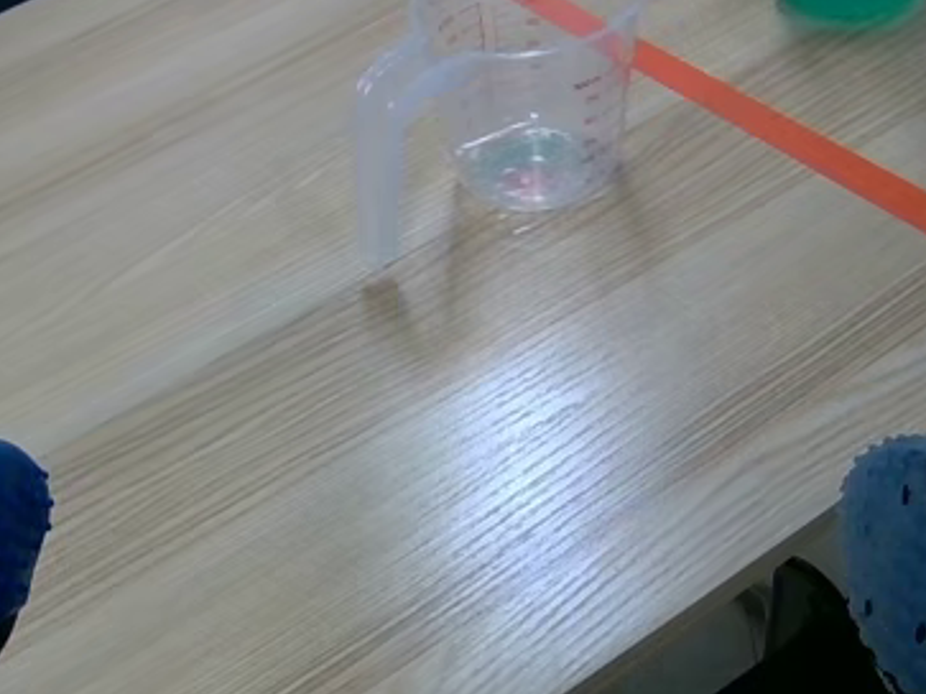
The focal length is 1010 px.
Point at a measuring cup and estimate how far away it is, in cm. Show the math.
Location: (529, 93)
Endpoints: (356, 131), (630, 42)
Size in pixels = √((630 − 356)² + (131 − 42)²) = 288 px
Physical size ≈ 11.0 cm
Depth = focal length × physical size / size in pixels = 1010 × 11.0 / 288 = 38.6 cm
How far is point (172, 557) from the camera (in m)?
0.36
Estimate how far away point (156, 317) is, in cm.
44.2
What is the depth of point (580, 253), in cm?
41.9
